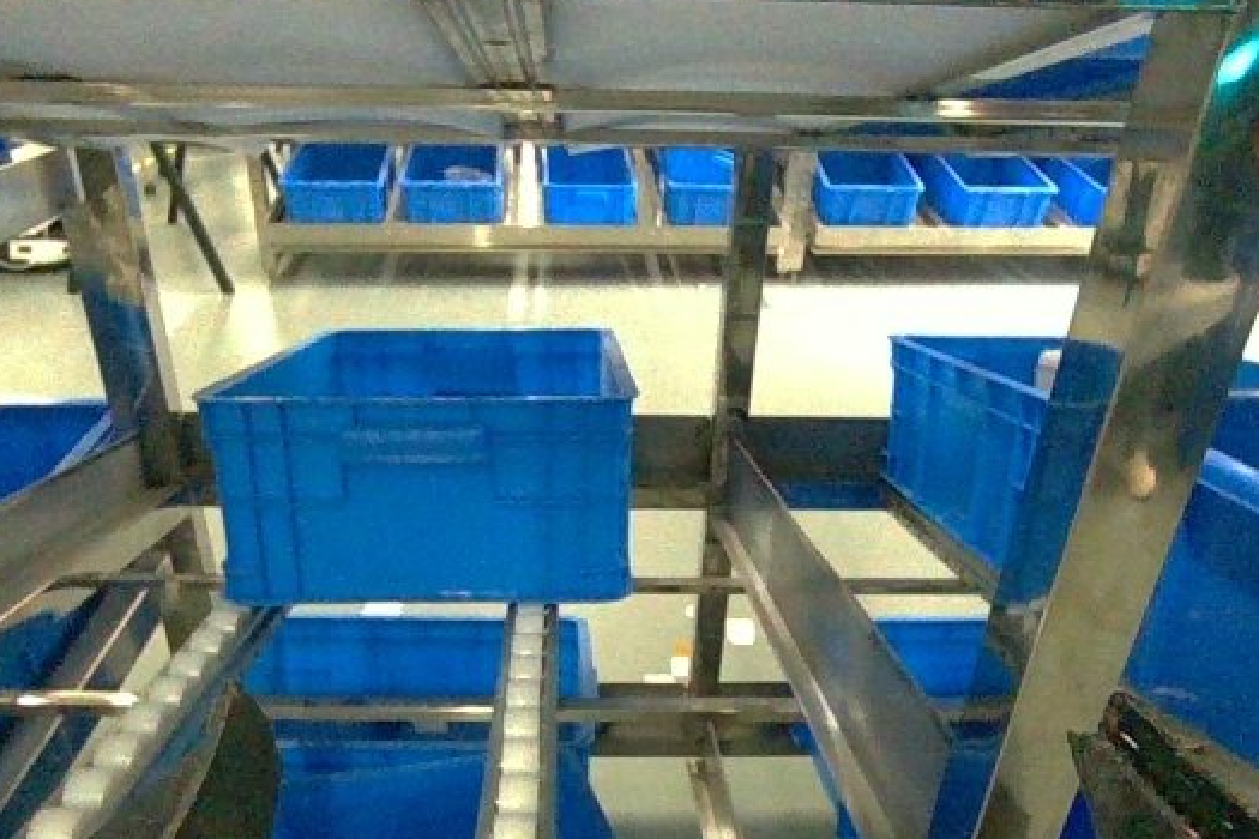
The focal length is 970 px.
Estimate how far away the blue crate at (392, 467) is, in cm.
70.7
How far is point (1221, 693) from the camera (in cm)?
53.7
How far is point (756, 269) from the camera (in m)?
1.006
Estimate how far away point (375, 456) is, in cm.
69.9
